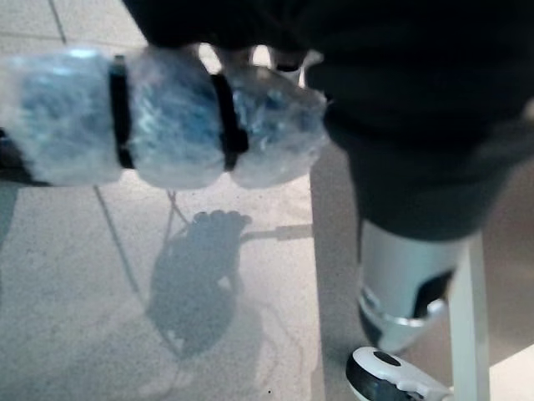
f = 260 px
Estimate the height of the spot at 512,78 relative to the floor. 0.357 m
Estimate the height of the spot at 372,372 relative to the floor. 0.075 m
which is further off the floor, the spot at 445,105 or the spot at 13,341 the spot at 445,105
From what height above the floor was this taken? 0.393 m
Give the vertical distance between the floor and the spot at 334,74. 0.338 m
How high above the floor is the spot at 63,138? 0.270 m
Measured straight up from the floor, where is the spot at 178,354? 0.000 m
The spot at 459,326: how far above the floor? 0.172 m
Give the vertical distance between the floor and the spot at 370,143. 0.336 m
